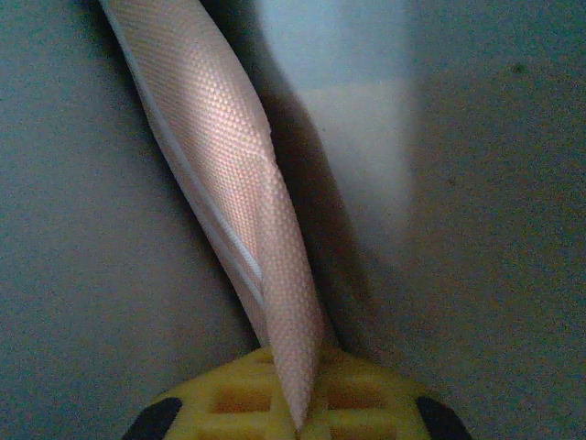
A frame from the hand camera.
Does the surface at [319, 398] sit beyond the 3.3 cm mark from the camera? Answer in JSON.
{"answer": true}
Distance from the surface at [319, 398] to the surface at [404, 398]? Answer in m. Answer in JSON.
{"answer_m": 0.015}
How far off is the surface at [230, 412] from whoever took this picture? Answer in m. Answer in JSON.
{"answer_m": 0.070}
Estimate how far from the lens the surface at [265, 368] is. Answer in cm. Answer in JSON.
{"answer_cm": 7.4}
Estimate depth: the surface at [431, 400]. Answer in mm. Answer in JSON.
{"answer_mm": 63}
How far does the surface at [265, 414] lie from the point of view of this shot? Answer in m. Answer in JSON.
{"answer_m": 0.059}
